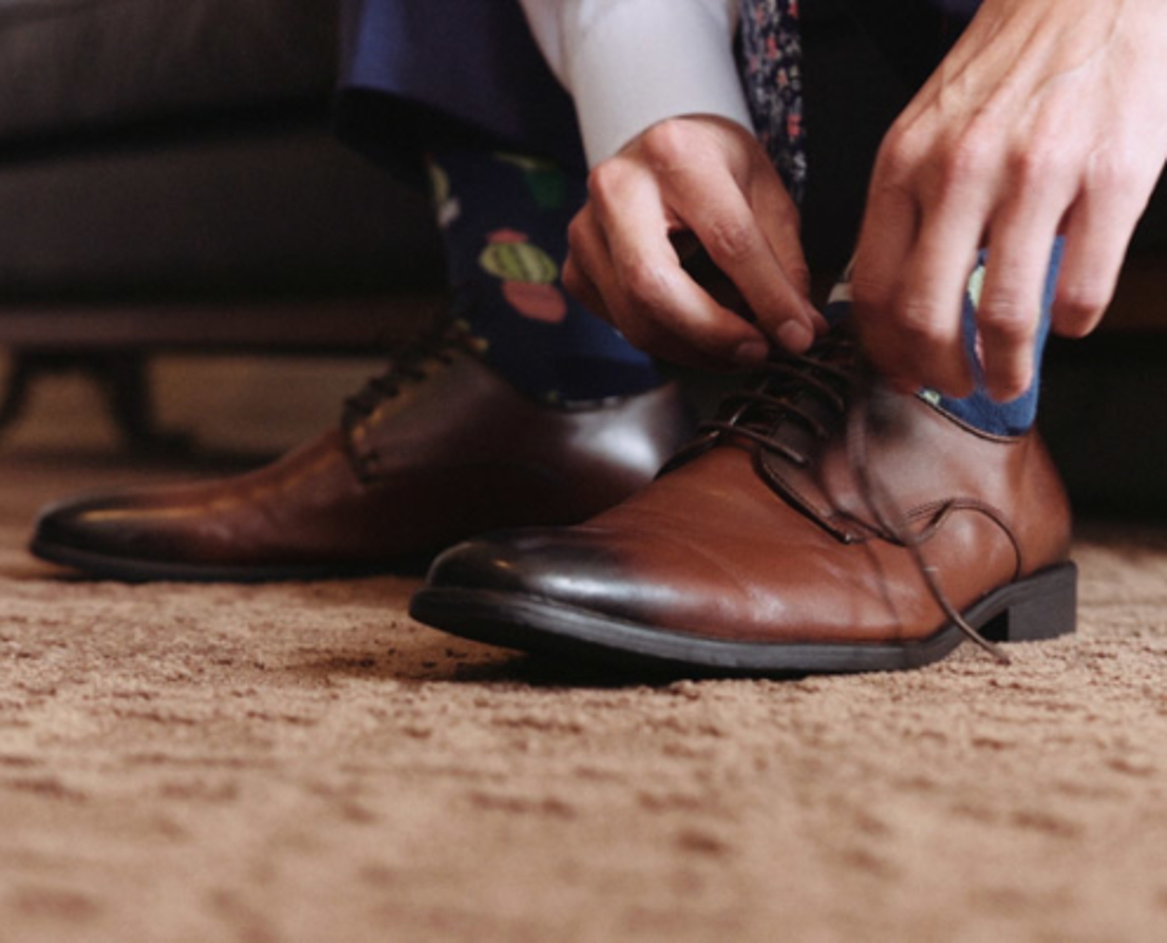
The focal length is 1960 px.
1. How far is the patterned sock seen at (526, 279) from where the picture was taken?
The camera sees the patterned sock seen at (526, 279) at a depth of 1.089 metres.
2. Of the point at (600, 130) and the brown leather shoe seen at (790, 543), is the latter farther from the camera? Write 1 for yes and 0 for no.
0
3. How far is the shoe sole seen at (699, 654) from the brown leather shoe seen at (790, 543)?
The actual distance between the shoe sole seen at (699, 654) and the brown leather shoe seen at (790, 543) is close to 0.071 metres.
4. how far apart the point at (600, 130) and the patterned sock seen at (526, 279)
Going straight from the point at (600, 130) to the patterned sock seen at (526, 279) covers 0.177 metres.
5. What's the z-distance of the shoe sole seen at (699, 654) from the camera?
The z-distance from the camera to the shoe sole seen at (699, 654) is 0.763 metres.
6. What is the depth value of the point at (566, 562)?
In camera coordinates, the point at (566, 562) has a depth of 0.753 metres.
